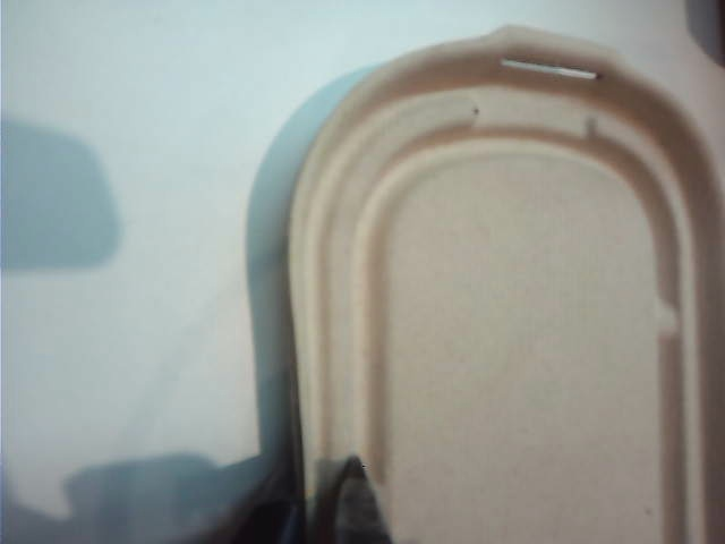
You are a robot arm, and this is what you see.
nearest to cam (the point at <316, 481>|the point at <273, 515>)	point at <273, 515>
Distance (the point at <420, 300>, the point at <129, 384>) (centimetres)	6
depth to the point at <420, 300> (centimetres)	12
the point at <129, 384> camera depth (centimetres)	10
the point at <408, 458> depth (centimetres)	12
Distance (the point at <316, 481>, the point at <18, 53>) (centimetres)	10
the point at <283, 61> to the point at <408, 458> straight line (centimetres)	9
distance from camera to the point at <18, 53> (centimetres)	9
